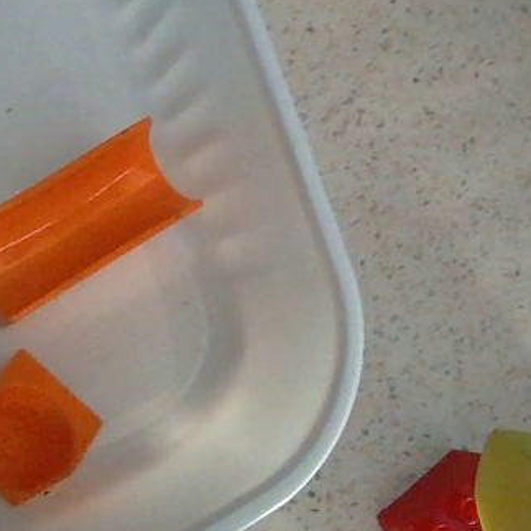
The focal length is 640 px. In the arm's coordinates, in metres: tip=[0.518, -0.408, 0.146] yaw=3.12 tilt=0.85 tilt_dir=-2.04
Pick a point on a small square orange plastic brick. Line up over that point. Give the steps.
Small square orange plastic brick: at (25, 434)
Where the gripper would land: (55, 432)
Error right in the picture ≈ -0.009 m
Error up in the picture ≈ 0.000 m
Picture right, in the arm's axes = (cos(yaw), sin(yaw)) = (cos(3.12), sin(3.12)) = (-1.000, 0.022)
Picture up, in the arm's axes = (-sin(yaw), cos(yaw)) = (-0.022, -1.000)
Move = error right × picture right + error up × picture up = -0.009 × (-1.000, 0.022) + 0.000 × (-0.022, -1.000) = (0.009, 0.000) m
Goal = tip + move = (0.518, -0.408) + (0.009, 0.000) = (0.527, -0.408) m
Length of the move = √(0.009² + 0.000²) = 0.009 m
Lined up to begin with (within 0.02 m)? 0.009 < 0.02, so yes
